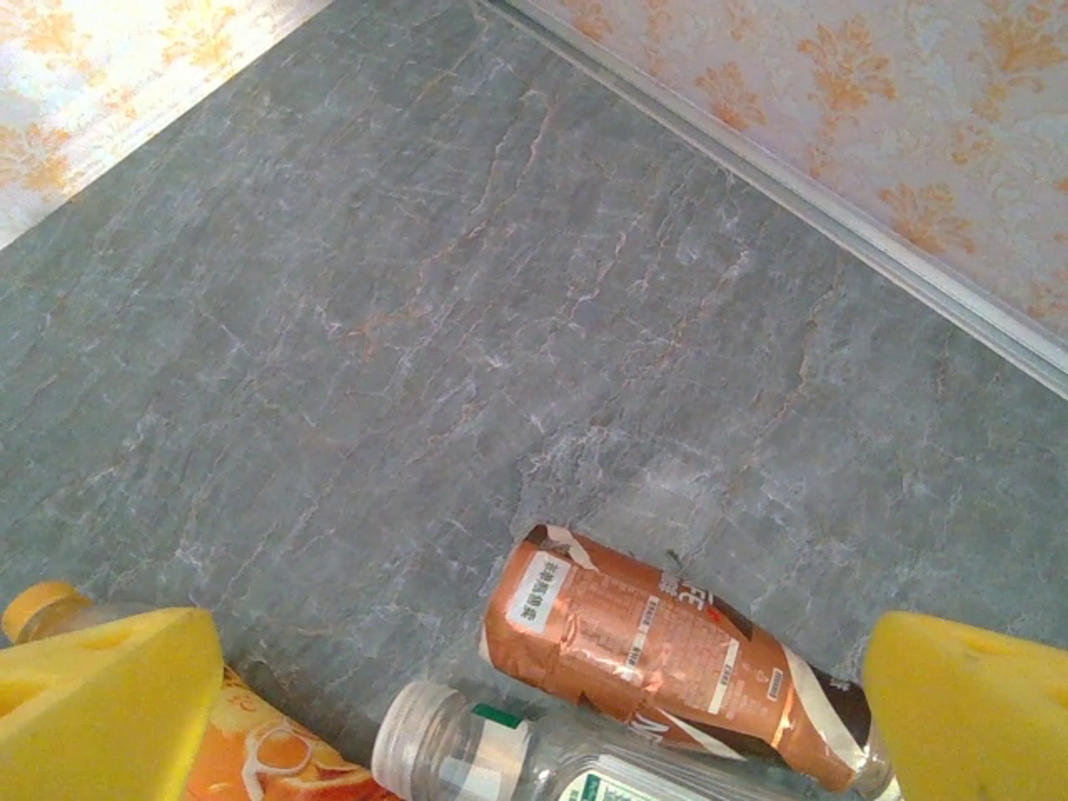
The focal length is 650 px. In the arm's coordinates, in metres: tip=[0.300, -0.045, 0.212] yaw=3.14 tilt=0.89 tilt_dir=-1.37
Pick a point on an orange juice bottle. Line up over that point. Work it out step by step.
Orange juice bottle: at (257, 755)
Spot straight below the gripper: (642, 661)
Gap right in the picture ≈ -0.143 m
Gap up in the picture ≈ -0.031 m
Picture right, in the arm's axes = (cos(yaw), sin(yaw)) = (cos(3.14), sin(3.14)) = (-1.000, 0.002)
Picture up, in the arm's axes = (-sin(yaw), cos(yaw)) = (-0.002, -1.000)
Move = gap right × picture right + gap up × picture up = -0.143 × (-1.000, 0.002) + (-0.031) × (-0.002, -1.000) = (0.143, 0.031) m
New position = tip + move = (0.300, -0.045) + (0.143, 0.031) = (0.443, -0.014) m
Length of the move = √(0.143² + 0.031²) = 0.146 m
Lined up to begin with (within 0.02 m)? 0.146 ≥ 0.02, so no
